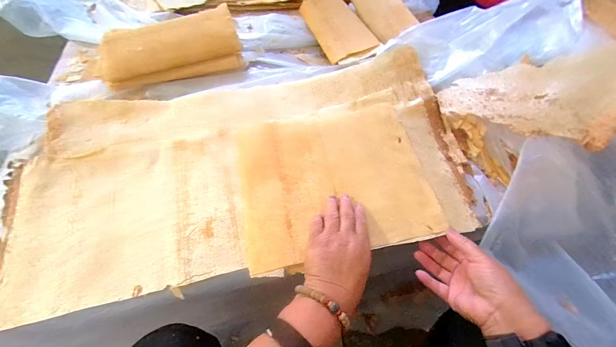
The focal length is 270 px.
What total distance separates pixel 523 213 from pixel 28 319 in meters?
0.707

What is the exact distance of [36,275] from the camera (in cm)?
37.8

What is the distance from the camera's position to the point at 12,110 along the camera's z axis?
18.49 inches

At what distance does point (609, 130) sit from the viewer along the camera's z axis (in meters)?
0.372

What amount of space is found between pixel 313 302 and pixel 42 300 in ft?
1.188

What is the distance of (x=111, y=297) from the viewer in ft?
1.196

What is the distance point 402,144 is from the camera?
49.0cm

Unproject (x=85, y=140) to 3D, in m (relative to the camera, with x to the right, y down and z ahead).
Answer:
(-0.389, -0.059, 0.476)

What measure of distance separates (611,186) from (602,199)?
0.023 m

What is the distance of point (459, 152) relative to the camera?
0.490m

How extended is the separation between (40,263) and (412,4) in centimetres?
100.9

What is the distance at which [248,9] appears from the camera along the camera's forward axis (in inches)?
30.25

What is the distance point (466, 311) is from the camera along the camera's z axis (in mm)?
352

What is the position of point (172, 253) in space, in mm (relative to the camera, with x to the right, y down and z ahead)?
(-196, 116, 394)

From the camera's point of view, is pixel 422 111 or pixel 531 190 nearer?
pixel 531 190

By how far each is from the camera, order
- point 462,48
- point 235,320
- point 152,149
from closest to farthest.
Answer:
point 152,149 → point 462,48 → point 235,320

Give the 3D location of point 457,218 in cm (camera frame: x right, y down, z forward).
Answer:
(23.5, 7.1, 42.7)

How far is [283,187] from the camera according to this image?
44.7 cm

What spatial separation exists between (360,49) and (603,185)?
47.9 centimetres

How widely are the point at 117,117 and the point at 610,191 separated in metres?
0.834

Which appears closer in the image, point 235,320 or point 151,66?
point 151,66

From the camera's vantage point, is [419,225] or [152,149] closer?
[419,225]

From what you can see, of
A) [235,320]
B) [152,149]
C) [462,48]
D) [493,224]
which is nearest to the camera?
[493,224]
